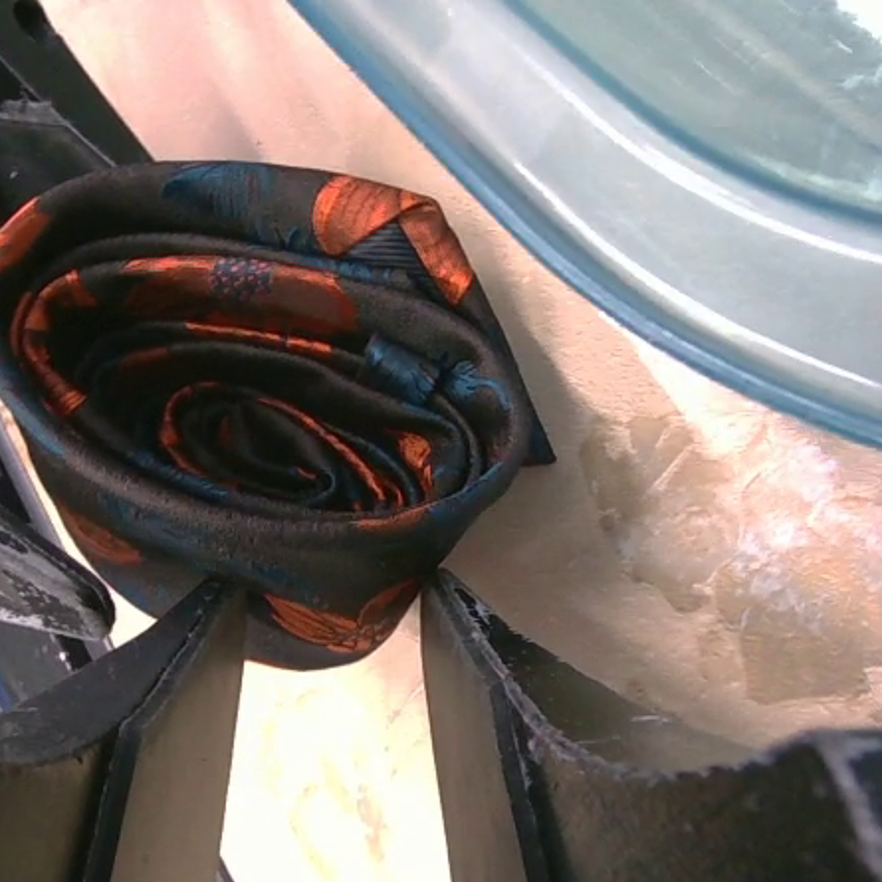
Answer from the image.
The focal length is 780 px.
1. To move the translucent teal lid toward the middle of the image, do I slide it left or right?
left
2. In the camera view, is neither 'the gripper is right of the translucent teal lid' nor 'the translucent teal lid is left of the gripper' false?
no
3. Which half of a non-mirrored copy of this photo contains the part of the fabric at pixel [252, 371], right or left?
left
